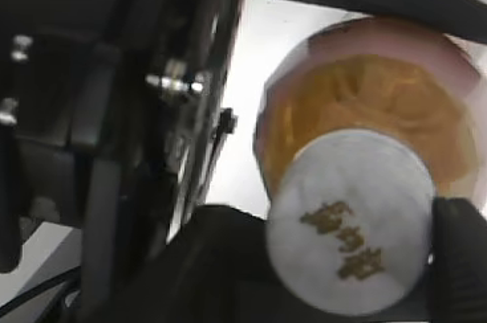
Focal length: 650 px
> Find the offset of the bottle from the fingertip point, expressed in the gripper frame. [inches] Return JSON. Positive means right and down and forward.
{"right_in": 0.4, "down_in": -0.5, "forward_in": 1.1}
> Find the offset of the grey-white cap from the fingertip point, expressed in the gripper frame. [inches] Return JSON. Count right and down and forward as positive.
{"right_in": 0.1, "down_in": -0.6, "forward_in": -0.3}
